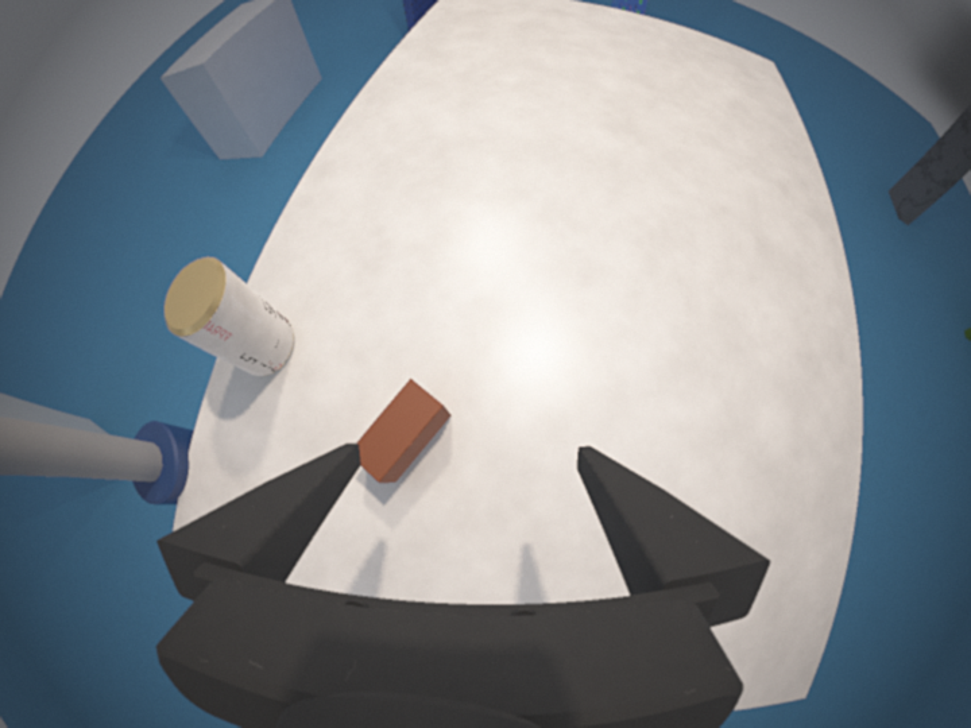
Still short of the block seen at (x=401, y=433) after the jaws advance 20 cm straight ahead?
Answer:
no
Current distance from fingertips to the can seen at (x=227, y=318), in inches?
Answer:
8.3 in
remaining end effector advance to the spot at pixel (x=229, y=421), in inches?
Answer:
6.0 in
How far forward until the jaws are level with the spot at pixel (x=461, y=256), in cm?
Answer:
22.0 cm
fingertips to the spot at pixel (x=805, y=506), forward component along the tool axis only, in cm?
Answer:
9.8 cm
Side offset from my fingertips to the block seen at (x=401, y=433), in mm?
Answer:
left: 53 mm
